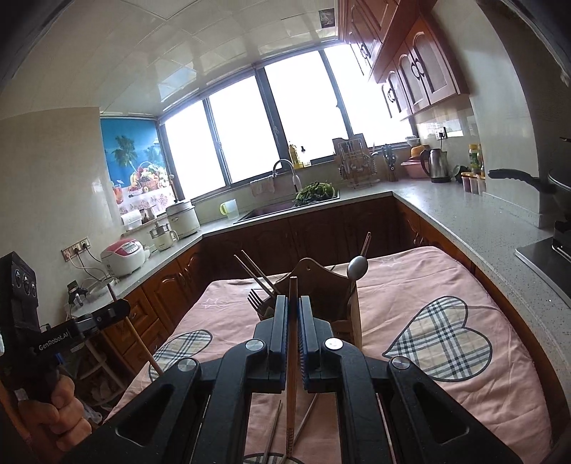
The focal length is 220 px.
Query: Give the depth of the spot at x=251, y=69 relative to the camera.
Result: 5.6 ft
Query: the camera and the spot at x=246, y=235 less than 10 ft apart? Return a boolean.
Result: True
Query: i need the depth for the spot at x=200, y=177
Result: 7.5 ft
